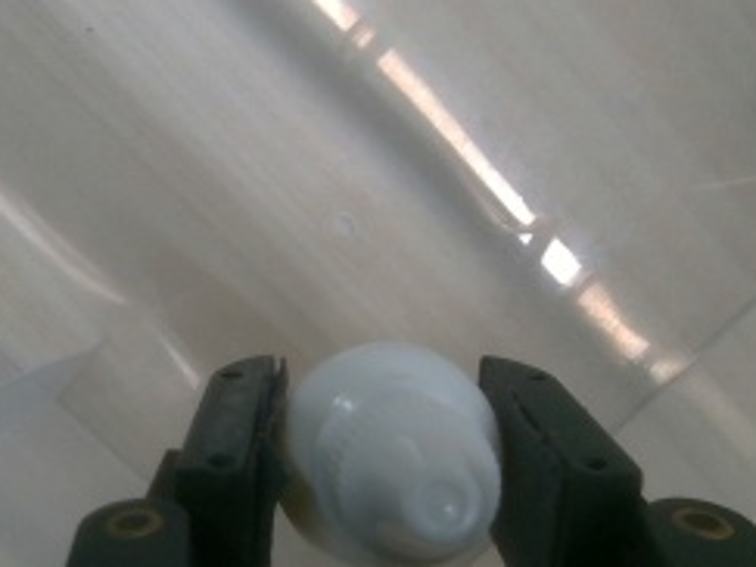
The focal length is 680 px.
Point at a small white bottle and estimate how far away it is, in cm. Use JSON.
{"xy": [390, 425], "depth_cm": 7.9}
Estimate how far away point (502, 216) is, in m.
0.141
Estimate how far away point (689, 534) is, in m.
0.067
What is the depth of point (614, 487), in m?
0.073
